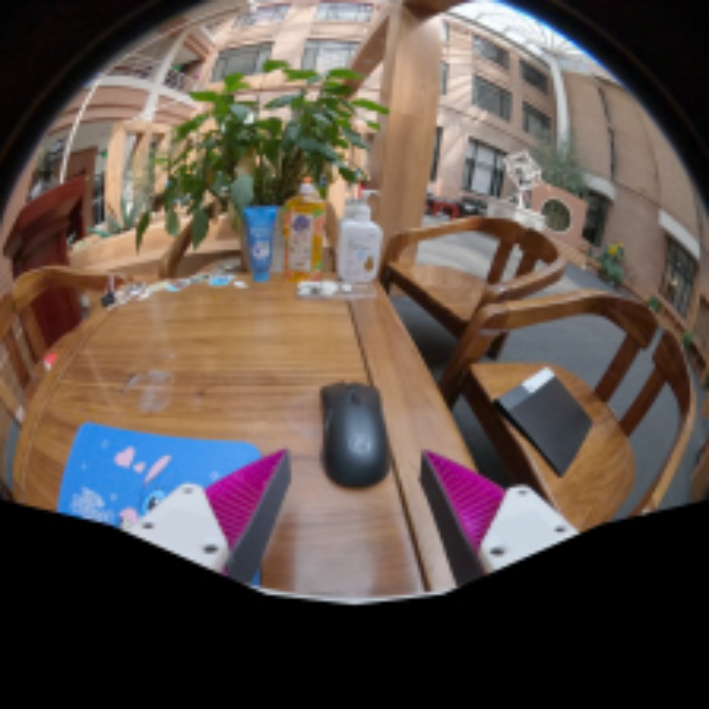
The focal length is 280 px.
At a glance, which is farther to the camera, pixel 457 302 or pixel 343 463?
pixel 457 302

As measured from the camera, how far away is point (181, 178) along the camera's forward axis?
2.476 feet

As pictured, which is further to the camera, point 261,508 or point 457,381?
point 457,381

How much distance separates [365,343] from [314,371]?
0.09 meters

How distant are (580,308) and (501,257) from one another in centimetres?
67.5

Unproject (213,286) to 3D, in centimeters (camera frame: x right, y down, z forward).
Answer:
(-29.9, -14.2, 52.2)

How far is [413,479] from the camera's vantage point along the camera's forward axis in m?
0.23

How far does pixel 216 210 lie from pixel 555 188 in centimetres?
891.9

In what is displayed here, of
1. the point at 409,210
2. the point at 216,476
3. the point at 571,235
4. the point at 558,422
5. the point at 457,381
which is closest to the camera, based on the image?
the point at 216,476

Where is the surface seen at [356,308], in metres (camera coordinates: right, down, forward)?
(0.002, -0.079, 0.485)

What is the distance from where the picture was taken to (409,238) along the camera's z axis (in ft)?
3.79

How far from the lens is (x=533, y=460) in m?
0.43

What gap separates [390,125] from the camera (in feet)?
3.77

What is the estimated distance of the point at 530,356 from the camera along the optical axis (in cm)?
150.8

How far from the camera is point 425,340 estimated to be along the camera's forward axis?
5.037ft

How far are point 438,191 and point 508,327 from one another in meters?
7.40

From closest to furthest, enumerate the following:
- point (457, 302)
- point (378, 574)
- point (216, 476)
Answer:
point (378, 574), point (216, 476), point (457, 302)

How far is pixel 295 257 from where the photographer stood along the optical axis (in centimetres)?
52.9

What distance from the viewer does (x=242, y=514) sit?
0.09 meters

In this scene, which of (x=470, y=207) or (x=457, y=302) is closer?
(x=457, y=302)

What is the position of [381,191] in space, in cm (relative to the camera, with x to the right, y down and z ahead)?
(15.5, -94.6, 141.5)

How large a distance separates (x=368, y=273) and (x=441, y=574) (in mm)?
537

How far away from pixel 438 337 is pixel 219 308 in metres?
1.35
